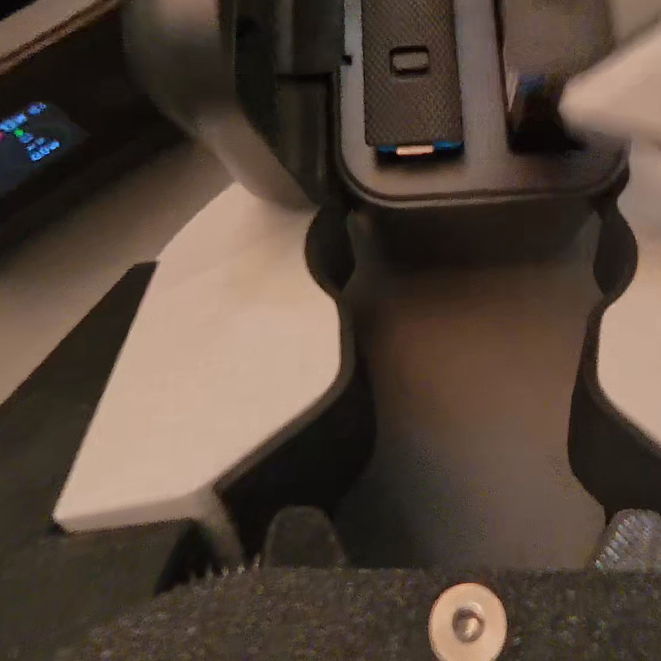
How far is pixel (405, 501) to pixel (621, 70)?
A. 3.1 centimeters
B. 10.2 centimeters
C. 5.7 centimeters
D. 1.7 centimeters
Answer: B
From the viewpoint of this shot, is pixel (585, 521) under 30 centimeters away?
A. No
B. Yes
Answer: B
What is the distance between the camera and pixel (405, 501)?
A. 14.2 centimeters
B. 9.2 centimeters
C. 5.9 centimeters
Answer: A
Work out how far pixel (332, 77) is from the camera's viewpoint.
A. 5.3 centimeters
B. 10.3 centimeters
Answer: B
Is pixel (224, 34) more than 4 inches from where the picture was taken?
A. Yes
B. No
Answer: B
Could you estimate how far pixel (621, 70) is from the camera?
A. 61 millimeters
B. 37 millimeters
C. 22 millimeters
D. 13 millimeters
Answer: A
